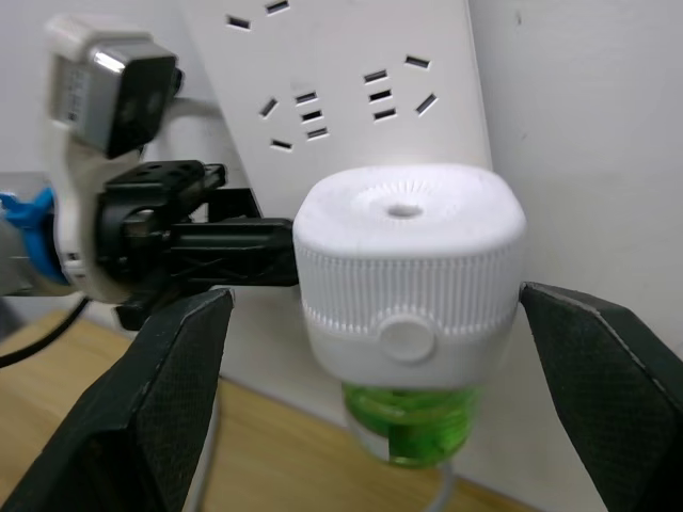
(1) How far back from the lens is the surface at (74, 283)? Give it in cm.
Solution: 17.2 centimetres
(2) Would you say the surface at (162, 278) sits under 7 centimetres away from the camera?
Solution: nope
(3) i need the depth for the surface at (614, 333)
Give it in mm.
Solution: 68 millimetres
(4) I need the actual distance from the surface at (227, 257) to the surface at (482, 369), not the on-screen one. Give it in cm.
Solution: 9.6 centimetres
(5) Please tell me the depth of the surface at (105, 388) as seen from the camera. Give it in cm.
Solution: 6.3 centimetres
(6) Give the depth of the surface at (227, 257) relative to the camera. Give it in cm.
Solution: 15.3 centimetres
